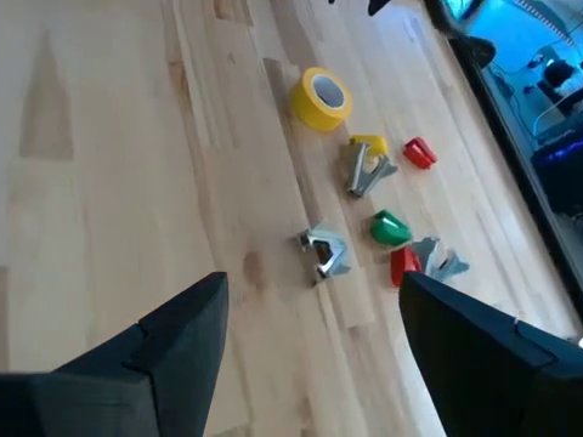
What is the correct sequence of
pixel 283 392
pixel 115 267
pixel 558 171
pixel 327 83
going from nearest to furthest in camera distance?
1. pixel 115 267
2. pixel 283 392
3. pixel 327 83
4. pixel 558 171

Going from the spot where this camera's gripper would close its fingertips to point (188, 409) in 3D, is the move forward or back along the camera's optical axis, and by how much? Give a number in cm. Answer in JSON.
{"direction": "back", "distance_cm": 3.6}

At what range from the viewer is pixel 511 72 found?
3177 mm

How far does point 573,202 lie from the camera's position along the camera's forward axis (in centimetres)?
255.7

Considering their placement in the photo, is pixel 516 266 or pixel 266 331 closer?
pixel 266 331

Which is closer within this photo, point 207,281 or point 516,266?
point 207,281

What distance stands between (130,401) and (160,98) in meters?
0.31

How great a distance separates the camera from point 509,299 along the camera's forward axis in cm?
47.3

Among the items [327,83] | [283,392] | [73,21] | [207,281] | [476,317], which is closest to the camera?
[476,317]

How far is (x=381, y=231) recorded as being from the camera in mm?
380

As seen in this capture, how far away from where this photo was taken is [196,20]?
0.38 meters

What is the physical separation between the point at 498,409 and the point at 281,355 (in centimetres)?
23.5

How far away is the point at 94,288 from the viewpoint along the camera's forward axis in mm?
239

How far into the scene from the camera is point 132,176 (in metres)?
0.28

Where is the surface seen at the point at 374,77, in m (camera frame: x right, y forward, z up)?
(0.107, 0.507, 0.182)

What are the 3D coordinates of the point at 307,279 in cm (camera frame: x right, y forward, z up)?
(1.3, 32.7, -5.1)

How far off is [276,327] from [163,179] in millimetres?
139

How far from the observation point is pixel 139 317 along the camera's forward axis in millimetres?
246

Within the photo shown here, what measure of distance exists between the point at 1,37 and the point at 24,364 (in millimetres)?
223

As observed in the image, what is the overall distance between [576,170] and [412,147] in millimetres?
2695

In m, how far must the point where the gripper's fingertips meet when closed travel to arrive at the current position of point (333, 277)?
0.24

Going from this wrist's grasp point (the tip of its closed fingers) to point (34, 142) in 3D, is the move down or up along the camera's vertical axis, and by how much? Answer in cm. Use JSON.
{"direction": "up", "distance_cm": 6.8}

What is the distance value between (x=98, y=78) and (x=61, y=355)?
202mm

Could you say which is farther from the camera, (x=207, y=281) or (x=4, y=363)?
(x=4, y=363)

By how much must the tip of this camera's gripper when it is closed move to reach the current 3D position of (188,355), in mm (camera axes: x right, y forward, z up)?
(-28, -37, -7)

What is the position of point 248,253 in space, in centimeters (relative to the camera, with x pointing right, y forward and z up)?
(-3.4, 30.7, -2.7)

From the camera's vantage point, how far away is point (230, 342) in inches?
10.66
